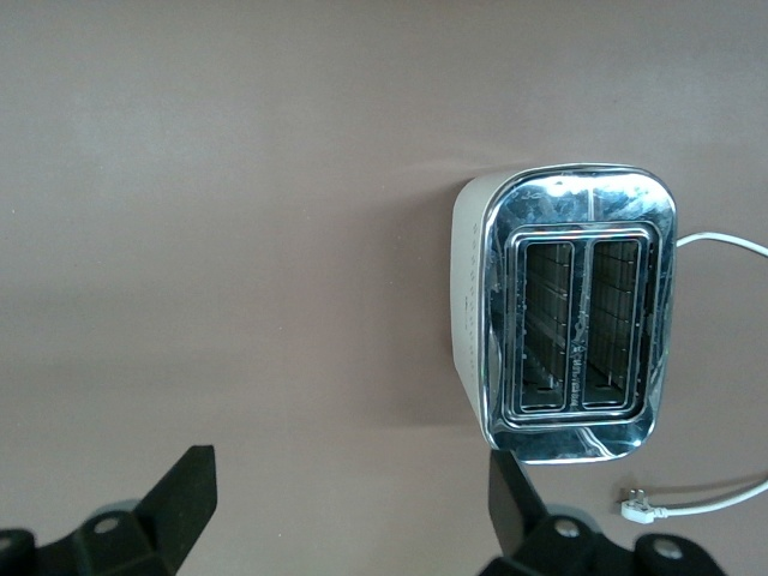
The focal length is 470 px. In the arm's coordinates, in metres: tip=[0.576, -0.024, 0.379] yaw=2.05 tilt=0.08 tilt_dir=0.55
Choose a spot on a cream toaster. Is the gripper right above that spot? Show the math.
Cream toaster: at (576, 311)
Going straight down, the gripper lands at: (372, 277)
Offset right in the image ≈ 0.166 m
Offset up in the image ≈ -0.001 m
Image right, in the arm's axes = (cos(yaw), sin(yaw)) = (cos(2.05), sin(2.05)) = (-0.461, 0.887)
Image up, in the arm's axes = (-sin(yaw), cos(yaw)) = (-0.887, -0.461)
Move = offset right × image right + offset up × image up = 0.166 × (-0.461, 0.887) + (-0.001) × (-0.887, -0.461) = (-0.076, 0.148) m
Target = tip + move = (0.576, -0.024) + (-0.076, 0.148) = (0.500, 0.124) m
Length of the move = √((-0.076)² + 0.148²) = 0.166 m
Lined up (within 0.02 m)? 0.166 ≥ 0.02, so no
